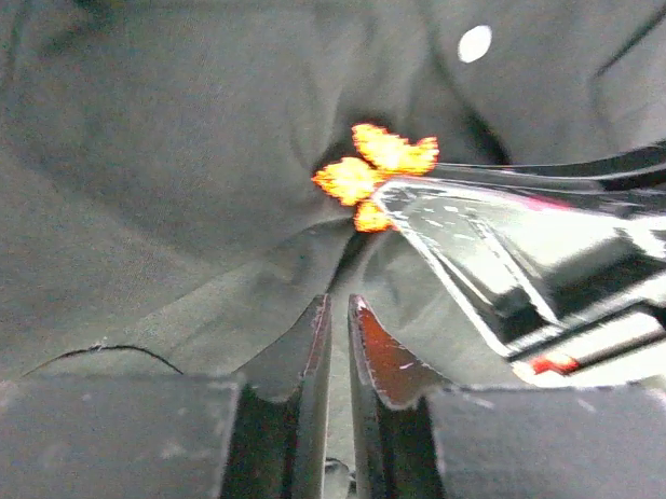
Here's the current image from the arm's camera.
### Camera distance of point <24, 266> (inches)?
4.7 inches

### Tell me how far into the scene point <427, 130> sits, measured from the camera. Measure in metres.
0.175 metres

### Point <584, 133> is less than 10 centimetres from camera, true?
No

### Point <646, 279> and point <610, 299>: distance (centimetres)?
1.2 centimetres

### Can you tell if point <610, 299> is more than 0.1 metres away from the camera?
Yes

